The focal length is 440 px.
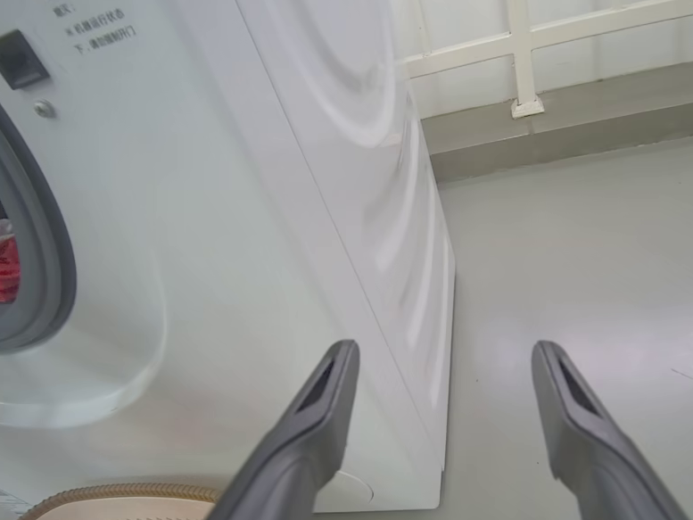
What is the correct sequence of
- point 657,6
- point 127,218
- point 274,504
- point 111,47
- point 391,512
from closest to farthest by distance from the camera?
point 274,504 < point 111,47 < point 127,218 < point 391,512 < point 657,6

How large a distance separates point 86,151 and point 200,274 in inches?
3.16

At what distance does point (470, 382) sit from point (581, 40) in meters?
0.968

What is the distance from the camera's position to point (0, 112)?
259 mm

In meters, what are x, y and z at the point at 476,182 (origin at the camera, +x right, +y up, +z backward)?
(0.311, 0.189, -1.051)

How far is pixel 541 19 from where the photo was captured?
1.026 meters

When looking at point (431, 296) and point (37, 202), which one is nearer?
point (37, 202)

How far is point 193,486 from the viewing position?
1.358ft

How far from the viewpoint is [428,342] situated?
0.484 meters

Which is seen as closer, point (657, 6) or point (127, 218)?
point (127, 218)

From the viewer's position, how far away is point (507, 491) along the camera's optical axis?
1.395ft

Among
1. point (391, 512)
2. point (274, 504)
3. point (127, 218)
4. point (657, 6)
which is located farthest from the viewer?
point (657, 6)

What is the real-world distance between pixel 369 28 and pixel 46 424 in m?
0.469

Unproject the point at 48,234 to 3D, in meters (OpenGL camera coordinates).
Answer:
(-0.177, 0.014, -0.301)

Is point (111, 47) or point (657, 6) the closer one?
point (111, 47)

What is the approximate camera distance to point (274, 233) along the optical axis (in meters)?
0.241

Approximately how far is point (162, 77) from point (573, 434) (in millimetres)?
206

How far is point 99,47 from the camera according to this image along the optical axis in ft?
0.669

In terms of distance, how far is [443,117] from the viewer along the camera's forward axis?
1.228m

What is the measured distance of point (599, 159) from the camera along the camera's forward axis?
36.84 inches

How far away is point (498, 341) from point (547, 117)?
0.677m

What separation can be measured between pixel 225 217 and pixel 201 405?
182mm

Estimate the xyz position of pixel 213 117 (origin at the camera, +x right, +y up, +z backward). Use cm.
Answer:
(-5.6, 6.1, -21.1)
